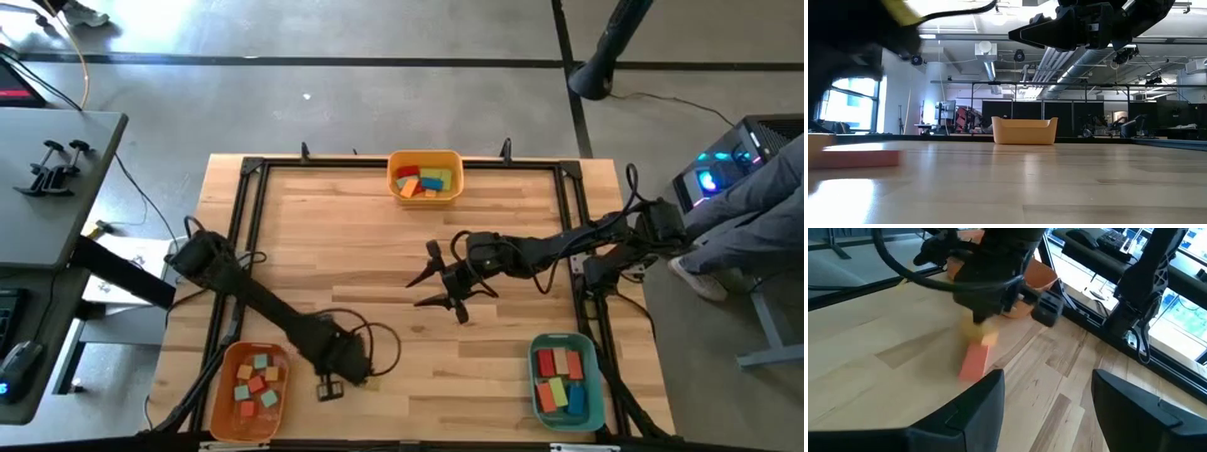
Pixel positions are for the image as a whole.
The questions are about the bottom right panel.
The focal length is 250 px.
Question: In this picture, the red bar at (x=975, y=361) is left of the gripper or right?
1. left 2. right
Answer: 1.

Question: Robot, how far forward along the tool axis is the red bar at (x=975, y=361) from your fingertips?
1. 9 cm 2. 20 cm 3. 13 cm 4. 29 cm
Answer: 2.

